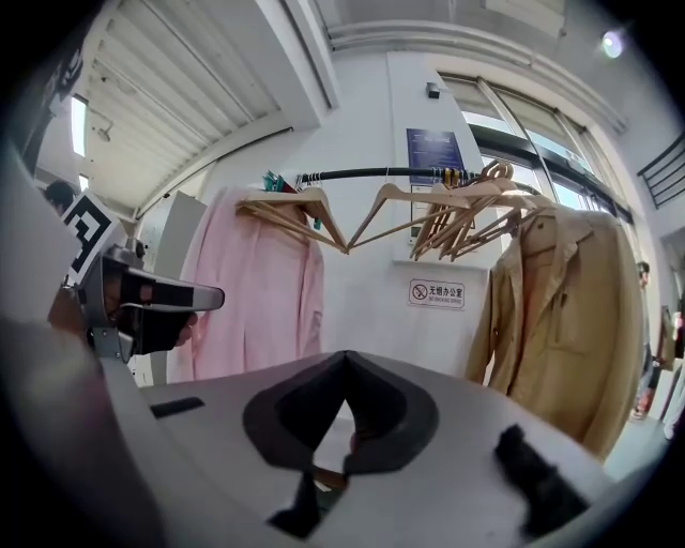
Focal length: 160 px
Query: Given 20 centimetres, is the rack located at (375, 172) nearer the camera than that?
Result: No.
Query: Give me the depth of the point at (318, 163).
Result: 91.0 centimetres.
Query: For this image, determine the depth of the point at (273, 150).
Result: 107.1 centimetres.
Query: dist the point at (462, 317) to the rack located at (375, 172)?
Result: 65.3 centimetres.
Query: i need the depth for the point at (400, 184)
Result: 72.1 centimetres.
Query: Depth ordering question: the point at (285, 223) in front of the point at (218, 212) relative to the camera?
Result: No.
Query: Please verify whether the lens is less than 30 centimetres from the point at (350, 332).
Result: No.
